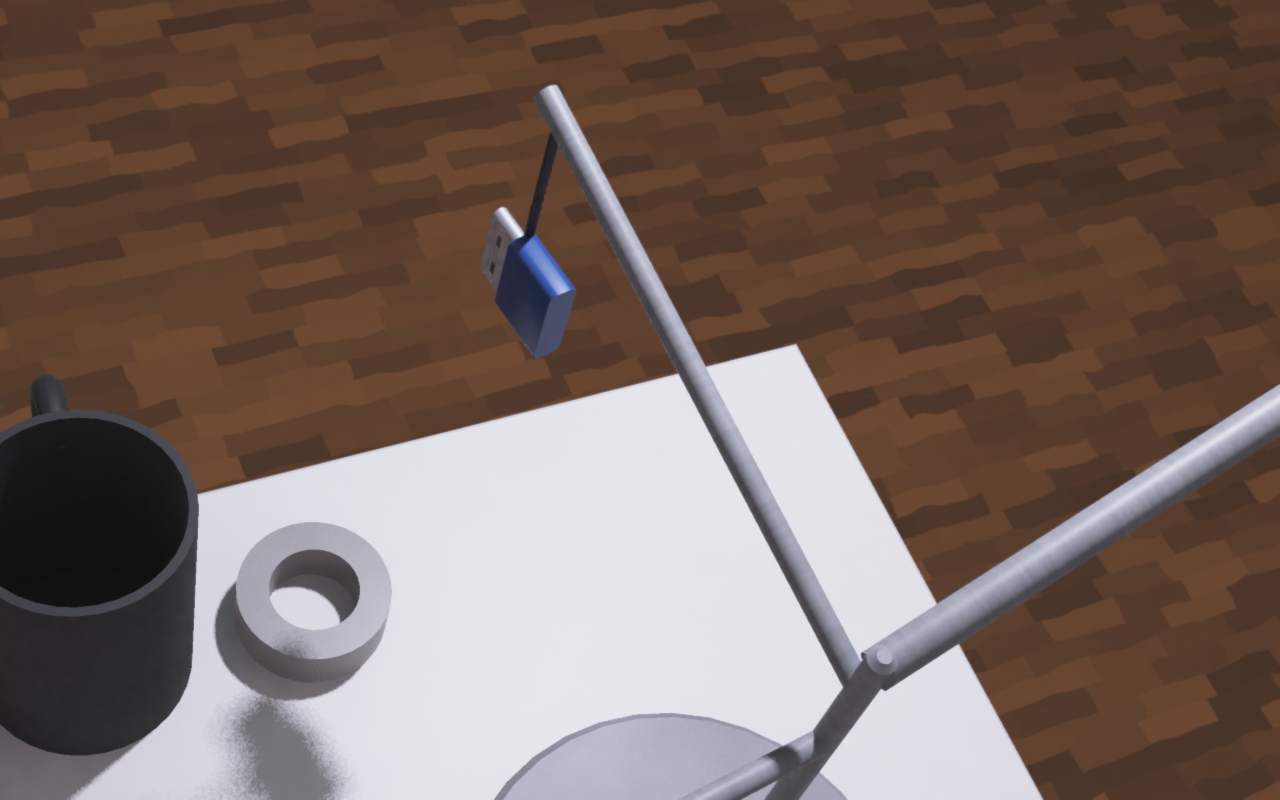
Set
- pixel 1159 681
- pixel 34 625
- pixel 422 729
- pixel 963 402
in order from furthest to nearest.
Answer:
pixel 963 402 → pixel 1159 681 → pixel 422 729 → pixel 34 625

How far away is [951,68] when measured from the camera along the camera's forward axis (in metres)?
2.18

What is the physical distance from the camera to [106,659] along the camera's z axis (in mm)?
586

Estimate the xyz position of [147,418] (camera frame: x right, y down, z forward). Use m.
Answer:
(-0.442, 0.017, 1.703)

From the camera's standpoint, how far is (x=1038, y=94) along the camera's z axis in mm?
2183

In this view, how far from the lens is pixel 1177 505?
74.68 inches

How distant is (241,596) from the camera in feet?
2.18

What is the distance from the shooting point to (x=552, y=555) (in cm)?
72.2

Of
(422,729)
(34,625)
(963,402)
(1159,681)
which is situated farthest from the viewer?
(963,402)

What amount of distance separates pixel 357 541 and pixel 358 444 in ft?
3.48

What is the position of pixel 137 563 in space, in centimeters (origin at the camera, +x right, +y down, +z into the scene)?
(-17.6, 5.7, 66.6)

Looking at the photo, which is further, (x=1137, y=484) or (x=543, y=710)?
(x=543, y=710)

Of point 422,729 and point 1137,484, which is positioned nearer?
point 1137,484

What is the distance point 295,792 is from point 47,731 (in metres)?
0.09

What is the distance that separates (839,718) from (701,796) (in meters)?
0.04

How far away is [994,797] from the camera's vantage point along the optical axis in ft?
2.31

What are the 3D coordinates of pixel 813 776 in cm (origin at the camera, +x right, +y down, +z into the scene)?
(4.8, 10.3, 52.2)

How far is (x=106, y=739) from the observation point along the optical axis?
63.5 cm

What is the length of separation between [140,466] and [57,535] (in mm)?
59

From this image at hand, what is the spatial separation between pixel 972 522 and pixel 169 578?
134.5 cm

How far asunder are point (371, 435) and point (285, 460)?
0.272 feet

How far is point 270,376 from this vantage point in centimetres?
175.5
